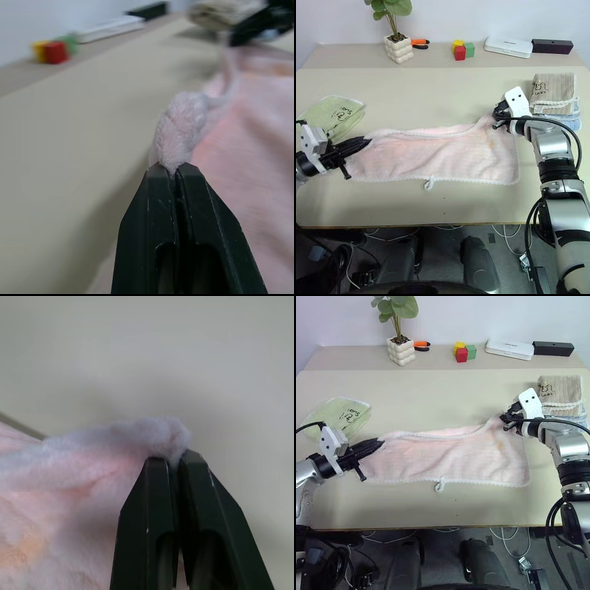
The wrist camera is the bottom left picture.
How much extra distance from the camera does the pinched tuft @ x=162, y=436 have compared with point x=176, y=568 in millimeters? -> 25 millimeters
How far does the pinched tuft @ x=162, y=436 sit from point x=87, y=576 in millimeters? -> 58 millimeters
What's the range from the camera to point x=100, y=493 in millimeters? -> 93 millimeters
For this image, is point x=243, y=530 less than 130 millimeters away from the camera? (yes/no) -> yes
